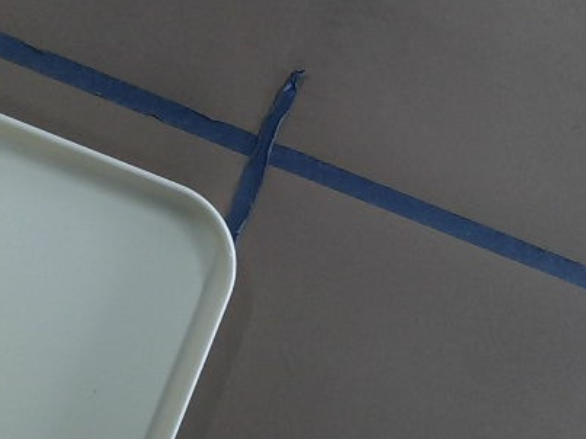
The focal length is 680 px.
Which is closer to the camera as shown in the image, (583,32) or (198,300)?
(198,300)

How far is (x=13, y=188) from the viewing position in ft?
0.890

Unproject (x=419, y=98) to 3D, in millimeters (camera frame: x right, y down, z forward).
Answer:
(57, -55, 309)

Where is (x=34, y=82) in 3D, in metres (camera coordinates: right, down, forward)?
(-0.107, -0.057, 0.278)

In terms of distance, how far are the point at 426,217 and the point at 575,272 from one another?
77 millimetres

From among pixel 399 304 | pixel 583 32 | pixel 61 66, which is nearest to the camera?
pixel 61 66

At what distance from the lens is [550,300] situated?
31.5 cm

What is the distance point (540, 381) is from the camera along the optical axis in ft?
1.023

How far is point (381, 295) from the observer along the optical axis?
30.0 cm

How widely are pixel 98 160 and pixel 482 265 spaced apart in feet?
0.574

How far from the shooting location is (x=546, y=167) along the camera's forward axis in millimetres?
319

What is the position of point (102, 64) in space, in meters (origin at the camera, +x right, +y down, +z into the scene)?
(-0.080, -0.065, 0.284)

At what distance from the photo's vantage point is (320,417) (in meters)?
0.292

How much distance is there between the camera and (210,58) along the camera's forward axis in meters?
0.292

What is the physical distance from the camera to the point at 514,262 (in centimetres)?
31.3

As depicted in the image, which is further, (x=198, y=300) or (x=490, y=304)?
(x=490, y=304)

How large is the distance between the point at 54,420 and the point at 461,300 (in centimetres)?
18.2

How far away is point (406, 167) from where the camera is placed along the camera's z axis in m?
0.306

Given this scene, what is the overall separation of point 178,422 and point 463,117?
0.604 feet

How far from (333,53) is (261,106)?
4.1 cm

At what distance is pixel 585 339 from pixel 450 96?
0.130 m

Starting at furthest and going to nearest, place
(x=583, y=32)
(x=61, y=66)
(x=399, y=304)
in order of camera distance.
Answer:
(x=583, y=32), (x=399, y=304), (x=61, y=66)

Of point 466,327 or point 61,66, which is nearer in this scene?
point 61,66
